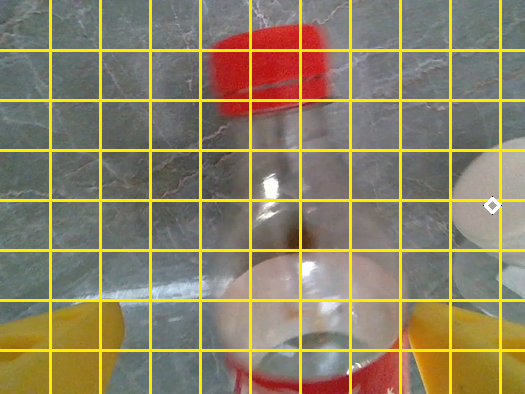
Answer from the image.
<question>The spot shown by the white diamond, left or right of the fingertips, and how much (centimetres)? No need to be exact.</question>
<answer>It's 7 cm right.</answer>
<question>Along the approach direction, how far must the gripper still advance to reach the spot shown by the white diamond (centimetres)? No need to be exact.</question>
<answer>The spot shown by the white diamond: 2 cm.</answer>
